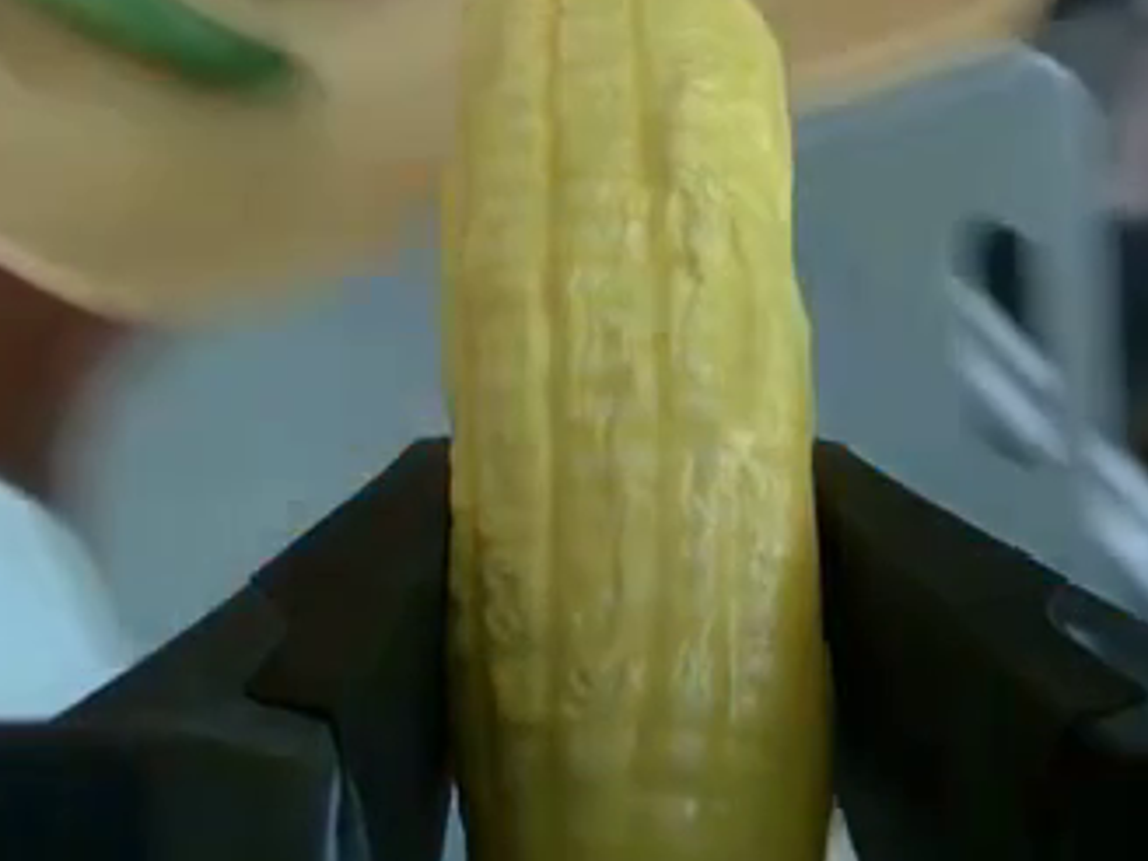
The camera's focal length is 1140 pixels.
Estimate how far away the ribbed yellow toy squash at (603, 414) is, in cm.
8.9
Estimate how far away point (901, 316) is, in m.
0.264
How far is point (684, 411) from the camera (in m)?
0.083
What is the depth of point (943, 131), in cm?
23.4
